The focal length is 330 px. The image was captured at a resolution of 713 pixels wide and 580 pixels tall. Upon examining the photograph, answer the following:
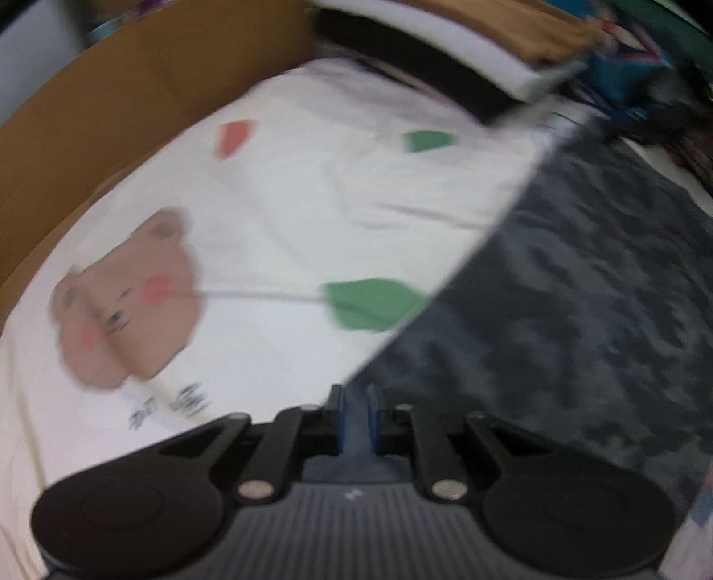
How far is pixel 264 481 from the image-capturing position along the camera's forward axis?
6.0 cm

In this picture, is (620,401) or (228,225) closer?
(620,401)

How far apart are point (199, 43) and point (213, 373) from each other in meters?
0.425

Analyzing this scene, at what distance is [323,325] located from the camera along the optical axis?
242 millimetres

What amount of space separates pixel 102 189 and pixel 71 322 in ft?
0.670

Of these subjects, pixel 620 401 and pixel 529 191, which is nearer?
pixel 620 401

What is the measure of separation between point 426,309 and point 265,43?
0.443 m

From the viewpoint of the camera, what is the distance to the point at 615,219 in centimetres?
25.6

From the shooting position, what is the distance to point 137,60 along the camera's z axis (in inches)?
10.44

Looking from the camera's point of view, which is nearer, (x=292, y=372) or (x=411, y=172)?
(x=292, y=372)

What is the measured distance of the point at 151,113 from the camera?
333 millimetres

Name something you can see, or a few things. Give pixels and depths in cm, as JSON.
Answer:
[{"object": "printed sheet", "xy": [290, 213], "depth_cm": 29.1}]

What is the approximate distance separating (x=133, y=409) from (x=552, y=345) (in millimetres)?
340

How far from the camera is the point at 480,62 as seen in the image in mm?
247

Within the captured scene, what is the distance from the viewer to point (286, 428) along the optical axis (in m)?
0.085

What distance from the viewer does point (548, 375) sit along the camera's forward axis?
0.202 m

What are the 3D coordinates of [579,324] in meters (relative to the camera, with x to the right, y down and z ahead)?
(0.181, 0.016, 0.216)

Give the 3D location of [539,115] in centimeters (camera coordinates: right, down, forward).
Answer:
(24.8, -25.0, 33.1)
